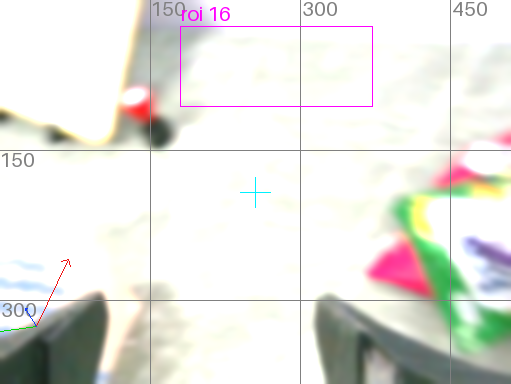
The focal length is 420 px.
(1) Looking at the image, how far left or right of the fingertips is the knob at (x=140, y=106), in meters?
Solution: 0.098m left.
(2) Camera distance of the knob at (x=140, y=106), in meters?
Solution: It's 0.479m away.
